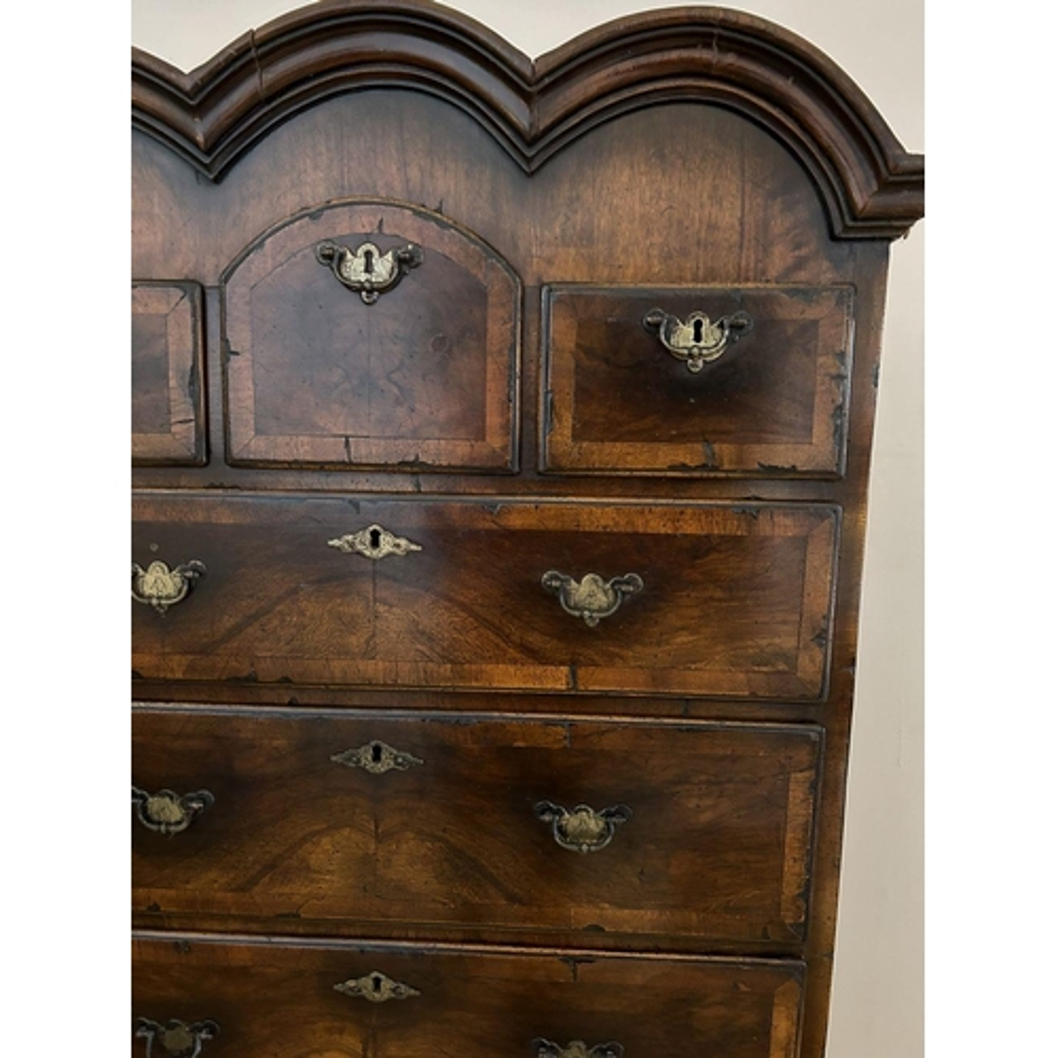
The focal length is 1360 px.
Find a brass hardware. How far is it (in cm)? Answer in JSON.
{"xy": [697, 335], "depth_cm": 118.6}
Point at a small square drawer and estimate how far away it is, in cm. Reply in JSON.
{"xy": [697, 379], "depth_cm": 119.7}
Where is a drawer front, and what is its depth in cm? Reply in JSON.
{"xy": [489, 597], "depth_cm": 123.7}
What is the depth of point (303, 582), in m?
1.25
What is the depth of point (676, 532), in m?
1.22
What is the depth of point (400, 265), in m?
1.20
